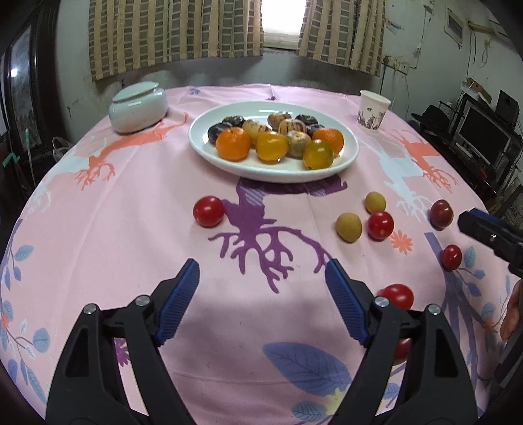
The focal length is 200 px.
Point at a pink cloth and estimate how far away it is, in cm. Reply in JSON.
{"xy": [108, 226], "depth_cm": 17.3}
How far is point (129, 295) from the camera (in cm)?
13.1
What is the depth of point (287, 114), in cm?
31.0
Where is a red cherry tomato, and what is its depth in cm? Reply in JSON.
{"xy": [208, 211], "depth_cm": 17.9}
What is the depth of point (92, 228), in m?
0.167
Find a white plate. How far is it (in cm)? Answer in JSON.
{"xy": [260, 171], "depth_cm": 19.7}
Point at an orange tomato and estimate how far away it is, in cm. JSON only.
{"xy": [233, 142], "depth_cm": 23.5}
